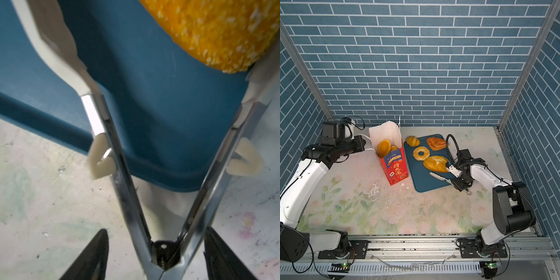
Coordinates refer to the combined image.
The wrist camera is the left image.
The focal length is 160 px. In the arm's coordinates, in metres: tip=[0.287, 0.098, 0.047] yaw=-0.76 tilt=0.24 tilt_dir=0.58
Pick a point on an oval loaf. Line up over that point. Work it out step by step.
Oval loaf: pixel (216, 31)
Going straight down, the gripper lands at: (152, 237)
Gap right in the image ≈ 0.029 m
Gap up in the image ≈ 0.103 m
Image right, in the arm's axes = (cos(yaw), sin(yaw)) = (cos(-0.76), sin(-0.76)) = (0.725, -0.689)
Image up, in the arm's axes = (-sin(yaw), cos(yaw)) = (0.689, 0.725)
Move = gap right * image right + gap up * image up = 0.029 * (0.725, -0.689) + 0.103 * (0.689, 0.725) = (0.092, 0.055) m
Goal = tip + move = (0.287, 0.098) + (0.092, 0.055) = (0.379, 0.153) m
Length of the move = sqrt(0.092^2 + 0.055^2) = 0.107 m
Lined up before moving (within 0.02 m)? 0.107 >= 0.02, so no
